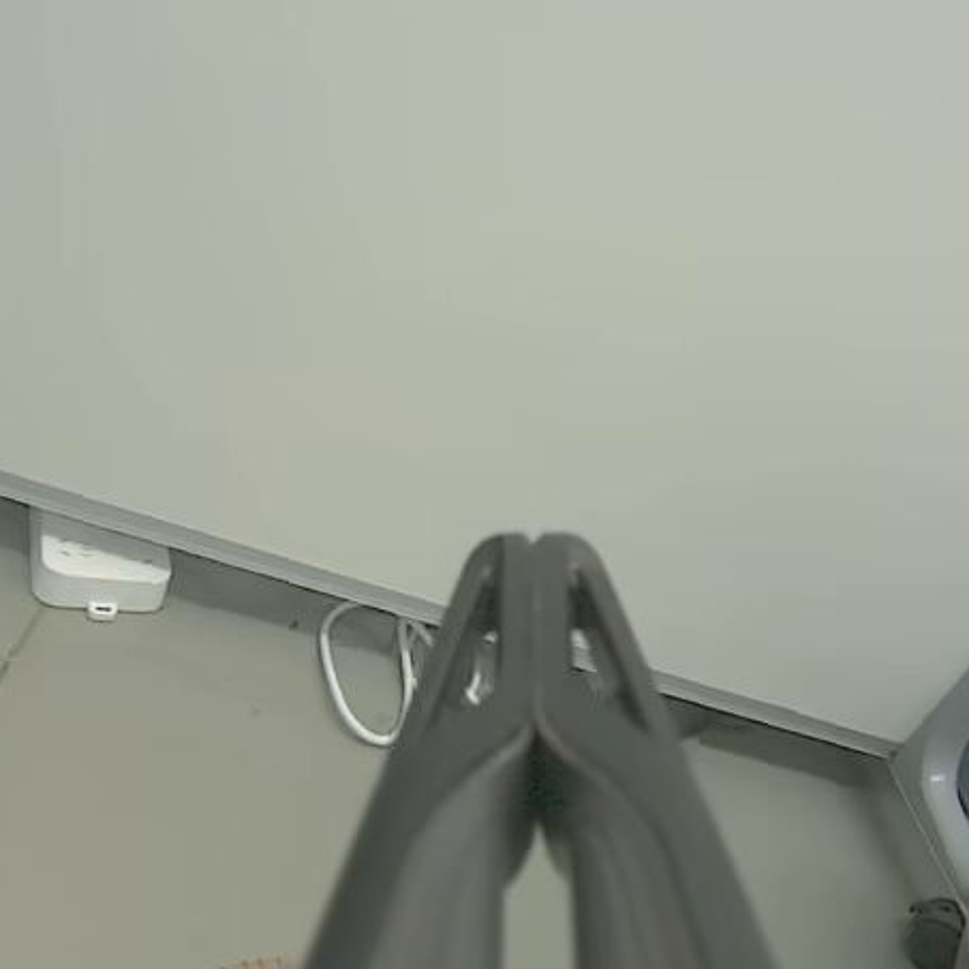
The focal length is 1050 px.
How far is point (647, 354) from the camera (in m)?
0.711
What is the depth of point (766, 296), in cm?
69.4
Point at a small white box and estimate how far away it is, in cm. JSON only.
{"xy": [101, 574], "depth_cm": 76.2}
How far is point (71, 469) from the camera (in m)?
0.728
